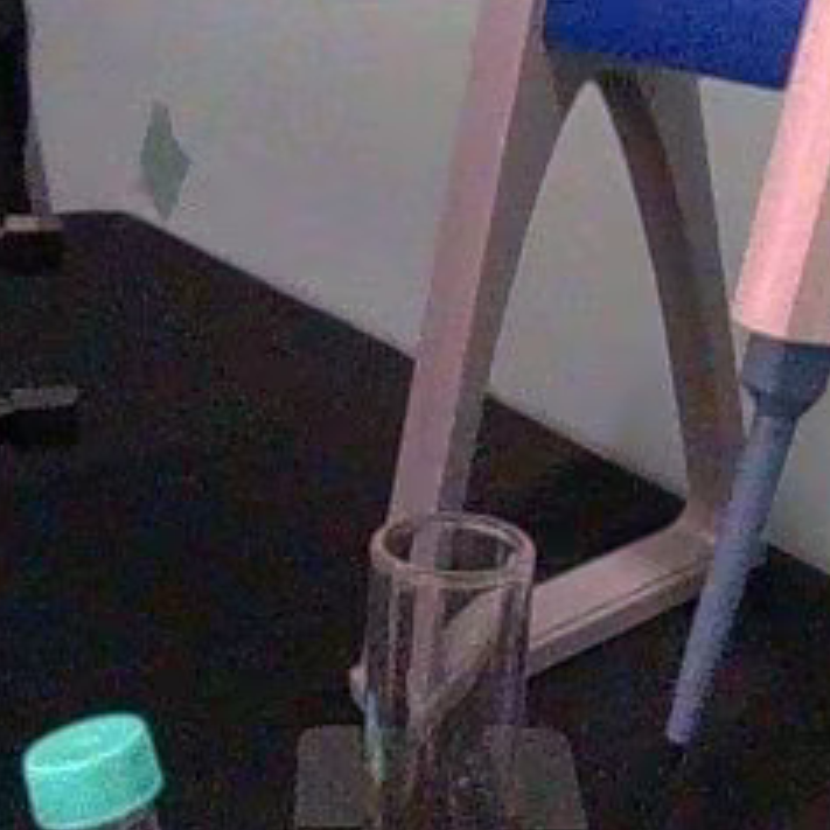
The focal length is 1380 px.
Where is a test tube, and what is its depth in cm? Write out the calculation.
Pixel: (467, 646)
Opposite edges: (368, 777), (512, 785)
Apparent size = sqrt((512 - 368)**2 + (785 - 777)**2) = 144 px
Real size ~ 1.4 cm
Depth = focal length * real size / apparent size = 1380 * 1.4 / 144 = 13.4 cm
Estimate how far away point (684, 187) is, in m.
0.418
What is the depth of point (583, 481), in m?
0.556
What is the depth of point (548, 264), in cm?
58.4
